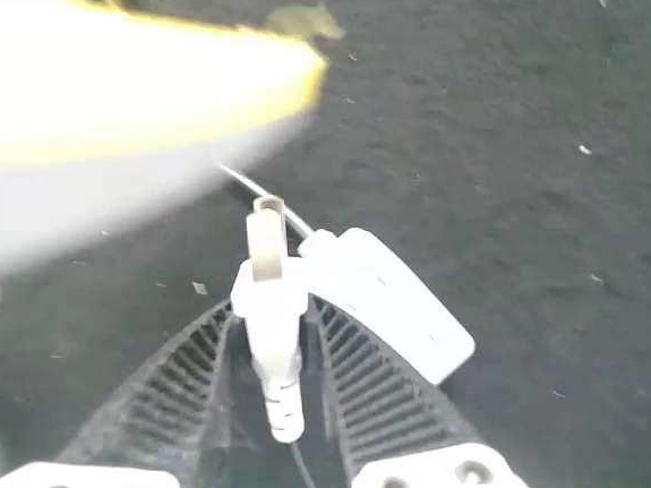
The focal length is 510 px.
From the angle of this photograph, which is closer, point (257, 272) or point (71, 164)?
point (257, 272)

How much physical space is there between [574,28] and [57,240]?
0.195 meters

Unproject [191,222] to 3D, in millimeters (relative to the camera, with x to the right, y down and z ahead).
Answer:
(-45, -7, 171)

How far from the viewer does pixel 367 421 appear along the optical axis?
89 mm

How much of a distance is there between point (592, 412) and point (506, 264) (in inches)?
2.00

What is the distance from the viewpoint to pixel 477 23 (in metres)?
0.188

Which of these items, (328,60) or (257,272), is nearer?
(257,272)

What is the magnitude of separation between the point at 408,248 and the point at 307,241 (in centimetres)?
3.6

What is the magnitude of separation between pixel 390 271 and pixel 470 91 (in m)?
0.076

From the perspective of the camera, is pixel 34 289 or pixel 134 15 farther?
pixel 134 15

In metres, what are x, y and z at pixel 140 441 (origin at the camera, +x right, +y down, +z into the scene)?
(-0.030, 0.031, 0.082)

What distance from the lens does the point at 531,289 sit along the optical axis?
0.168 meters

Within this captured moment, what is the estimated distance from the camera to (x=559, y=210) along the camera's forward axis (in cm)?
17.3

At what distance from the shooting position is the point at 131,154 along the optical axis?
6.88 inches

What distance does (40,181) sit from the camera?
172 millimetres

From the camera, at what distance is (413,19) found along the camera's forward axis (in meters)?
0.187

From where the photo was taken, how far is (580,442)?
15.7 centimetres

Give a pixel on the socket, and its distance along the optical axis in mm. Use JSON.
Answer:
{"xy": [390, 301], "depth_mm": 147}
